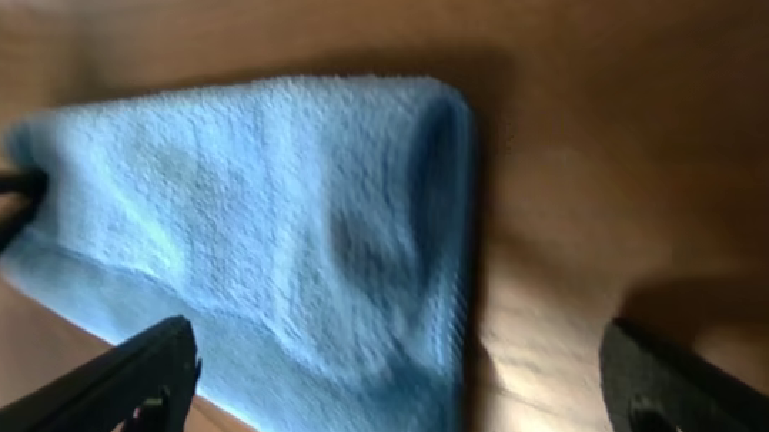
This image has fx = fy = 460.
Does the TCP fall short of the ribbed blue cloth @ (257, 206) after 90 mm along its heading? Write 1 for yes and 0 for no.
0
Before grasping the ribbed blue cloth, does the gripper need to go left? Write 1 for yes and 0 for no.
1
